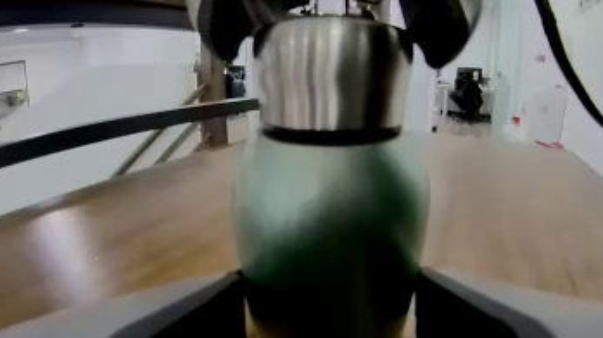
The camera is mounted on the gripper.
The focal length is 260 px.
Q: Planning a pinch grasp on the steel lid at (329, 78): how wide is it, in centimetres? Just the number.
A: 4.8
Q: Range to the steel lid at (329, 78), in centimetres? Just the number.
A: 7.1
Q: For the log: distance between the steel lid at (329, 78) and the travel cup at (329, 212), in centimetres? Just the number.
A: 3.8
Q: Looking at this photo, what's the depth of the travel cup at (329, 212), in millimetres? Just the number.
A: 73
